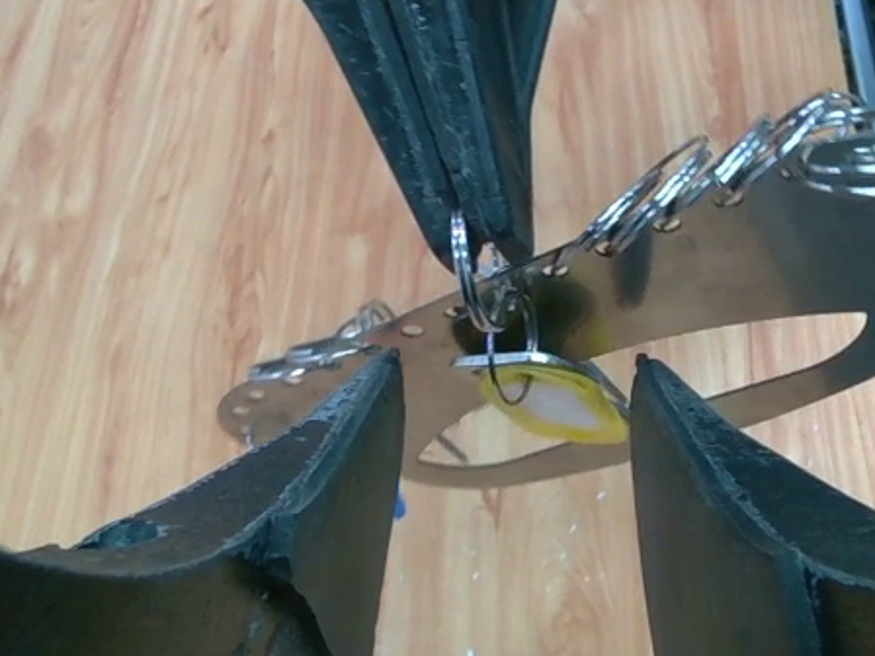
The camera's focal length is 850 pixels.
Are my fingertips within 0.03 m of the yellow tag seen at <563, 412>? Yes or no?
yes
